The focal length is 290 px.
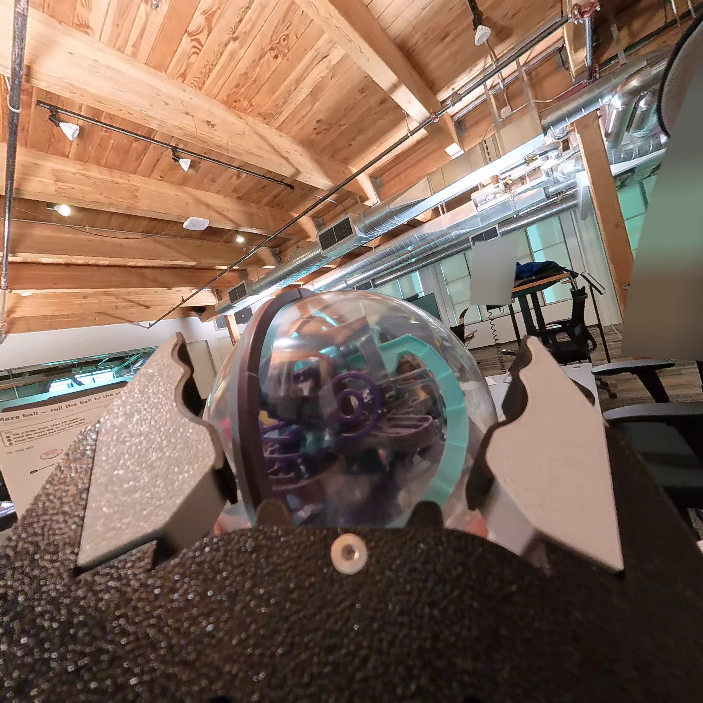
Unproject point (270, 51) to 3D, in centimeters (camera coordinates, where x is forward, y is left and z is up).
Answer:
(223.3, 61.1, 226.9)

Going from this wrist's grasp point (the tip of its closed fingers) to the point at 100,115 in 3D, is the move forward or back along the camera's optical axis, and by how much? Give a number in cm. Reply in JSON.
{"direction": "forward", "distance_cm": 220.1}

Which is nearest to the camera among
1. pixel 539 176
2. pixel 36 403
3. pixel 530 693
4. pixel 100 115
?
pixel 530 693

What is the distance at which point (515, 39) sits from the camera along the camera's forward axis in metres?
2.712

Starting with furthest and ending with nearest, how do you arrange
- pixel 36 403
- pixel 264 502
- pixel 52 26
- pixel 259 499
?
pixel 52 26, pixel 36 403, pixel 259 499, pixel 264 502

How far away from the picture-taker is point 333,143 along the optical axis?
134.74 inches

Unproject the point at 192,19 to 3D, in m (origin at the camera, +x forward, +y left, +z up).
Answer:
(1.903, 1.029, 2.139)

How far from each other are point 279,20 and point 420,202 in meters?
2.151

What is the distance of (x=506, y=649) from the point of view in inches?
1.59

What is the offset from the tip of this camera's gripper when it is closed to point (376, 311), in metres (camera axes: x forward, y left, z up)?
(0.001, -0.013, 0.007)

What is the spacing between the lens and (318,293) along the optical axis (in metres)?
0.156

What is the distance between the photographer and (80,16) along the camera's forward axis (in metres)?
1.743

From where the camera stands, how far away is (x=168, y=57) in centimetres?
207.9

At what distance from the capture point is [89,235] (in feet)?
12.115

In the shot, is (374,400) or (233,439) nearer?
(233,439)

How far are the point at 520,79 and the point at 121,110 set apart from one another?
3.799m

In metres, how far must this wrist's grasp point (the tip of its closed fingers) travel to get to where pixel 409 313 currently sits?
0.032

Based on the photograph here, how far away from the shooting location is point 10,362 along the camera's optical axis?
4938 millimetres

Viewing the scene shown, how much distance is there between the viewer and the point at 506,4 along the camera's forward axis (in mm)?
2371

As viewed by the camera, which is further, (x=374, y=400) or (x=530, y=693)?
(x=374, y=400)

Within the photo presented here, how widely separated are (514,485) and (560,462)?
0.048 feet

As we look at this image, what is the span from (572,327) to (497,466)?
3.661 meters

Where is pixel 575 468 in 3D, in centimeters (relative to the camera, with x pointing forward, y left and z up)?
(6.8, -5.2, -2.7)

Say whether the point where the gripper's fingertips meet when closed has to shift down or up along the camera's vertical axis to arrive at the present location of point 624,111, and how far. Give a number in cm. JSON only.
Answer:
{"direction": "up", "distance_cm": 203.2}

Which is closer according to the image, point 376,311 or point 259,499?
point 259,499

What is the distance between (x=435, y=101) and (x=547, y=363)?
13.219 feet

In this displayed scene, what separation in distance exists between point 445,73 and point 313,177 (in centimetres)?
160.4
